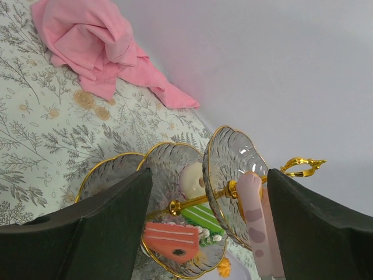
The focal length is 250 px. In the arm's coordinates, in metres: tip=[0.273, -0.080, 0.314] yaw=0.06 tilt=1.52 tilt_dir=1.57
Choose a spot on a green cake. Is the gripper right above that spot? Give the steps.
Green cake: at (205, 216)
Going straight down, the gripper lands at: (29, 250)
Offset right in the picture ≈ 0.171 m
Offset up in the picture ≈ 0.056 m
Picture right, in the arm's axes = (cos(yaw), sin(yaw)) = (cos(0.06), sin(0.06)) = (0.998, 0.060)
Picture up, in the arm's axes = (-sin(yaw), cos(yaw)) = (-0.060, 0.998)
Move = offset right × picture right + offset up × picture up = 0.171 × (0.998, 0.060) + 0.056 × (-0.060, 0.998) = (0.167, 0.066) m
New position = tip + move = (0.273, -0.080) + (0.167, 0.066) = (0.440, -0.014) m
Length of the move = √(0.167² + 0.066²) = 0.180 m
Lined up (within 0.02 m)? 0.180 ≥ 0.02, so no
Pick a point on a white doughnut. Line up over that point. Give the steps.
White doughnut: at (191, 178)
Going straight down, the gripper lands at: (29, 250)
Offset right in the picture ≈ 0.145 m
Offset up in the picture ≈ 0.113 m
Picture right, in the arm's axes = (cos(yaw), sin(yaw)) = (cos(0.06), sin(0.06)) = (0.998, 0.060)
Picture up, in the arm's axes = (-sin(yaw), cos(yaw)) = (-0.060, 0.998)
Move = offset right × picture right + offset up × picture up = 0.145 × (0.998, 0.060) + 0.113 × (-0.060, 0.998) = (0.138, 0.121) m
New position = tip + move = (0.273, -0.080) + (0.138, 0.121) = (0.411, 0.041) m
Length of the move = √(0.138² + 0.121²) = 0.184 m
Lined up to begin with (within 0.02 m)? 0.184 ≥ 0.02, so no
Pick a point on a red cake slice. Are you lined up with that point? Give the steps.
Red cake slice: at (171, 240)
Going straight down, the gripper lands at: (29, 250)
Offset right in the picture ≈ 0.114 m
Offset up in the picture ≈ 0.011 m
Picture right, in the arm's axes = (cos(yaw), sin(yaw)) = (cos(0.06), sin(0.06)) = (0.998, 0.060)
Picture up, in the arm's axes = (-sin(yaw), cos(yaw)) = (-0.060, 0.998)
Move = offset right × picture right + offset up × picture up = 0.114 × (0.998, 0.060) + 0.011 × (-0.060, 0.998) = (0.113, 0.018) m
New position = tip + move = (0.273, -0.080) + (0.113, 0.018) = (0.386, -0.062) m
Length of the move = √(0.113² + 0.018²) = 0.114 m
Lined up (within 0.02 m)? 0.114 ≥ 0.02, so no
